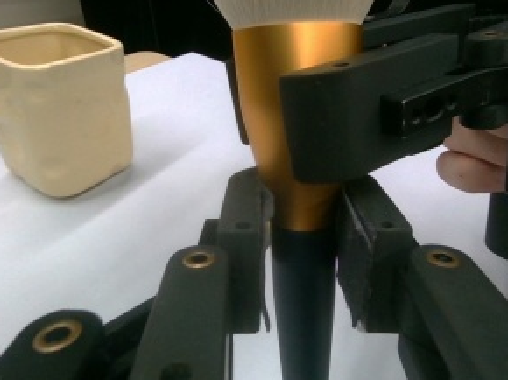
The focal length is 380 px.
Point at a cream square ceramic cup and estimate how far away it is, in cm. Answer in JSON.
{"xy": [48, 65], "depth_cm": 23.4}
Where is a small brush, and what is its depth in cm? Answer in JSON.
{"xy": [295, 7], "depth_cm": 7.2}
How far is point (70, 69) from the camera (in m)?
0.24
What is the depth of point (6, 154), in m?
0.29
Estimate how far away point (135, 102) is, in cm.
44.3
